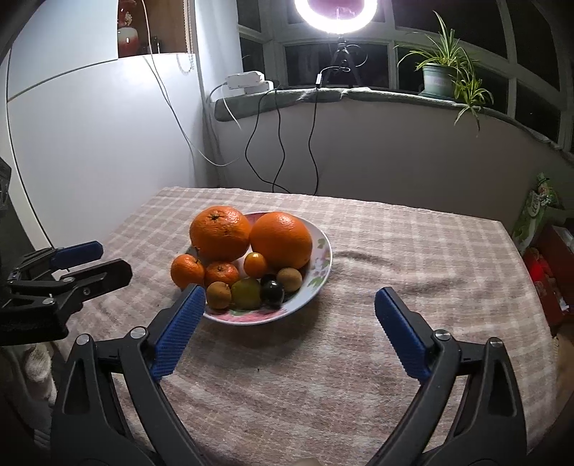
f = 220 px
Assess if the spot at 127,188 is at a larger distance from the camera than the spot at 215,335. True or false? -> true
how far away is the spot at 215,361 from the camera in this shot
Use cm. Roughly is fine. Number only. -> 17
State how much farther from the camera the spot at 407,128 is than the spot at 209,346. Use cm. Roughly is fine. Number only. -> 32
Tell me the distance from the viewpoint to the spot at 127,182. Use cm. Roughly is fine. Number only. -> 44
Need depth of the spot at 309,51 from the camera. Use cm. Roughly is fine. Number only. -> 105
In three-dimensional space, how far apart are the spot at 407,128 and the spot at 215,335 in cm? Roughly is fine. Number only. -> 63
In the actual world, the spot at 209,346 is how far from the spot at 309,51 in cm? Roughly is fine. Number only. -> 150
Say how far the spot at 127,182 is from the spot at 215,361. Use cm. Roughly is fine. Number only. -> 49
